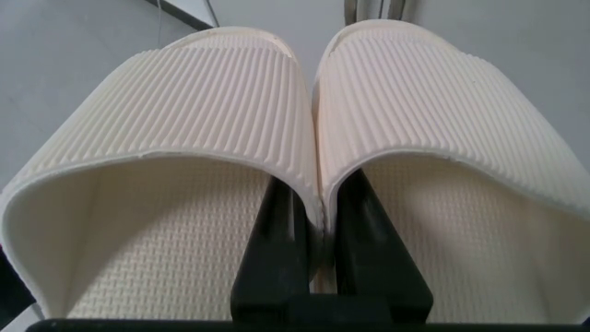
Q1. Camera-wise, point (227, 17) or point (445, 19), which is closer?
A1. The closer one is point (445, 19).

Q2. Say the depth of point (175, 29). [centimeters]
A2. Around 101.4 centimeters.

Q3. How far does point (445, 19) sit from point (175, 29)? [centimeters]
A3. That's roughly 87.8 centimeters.

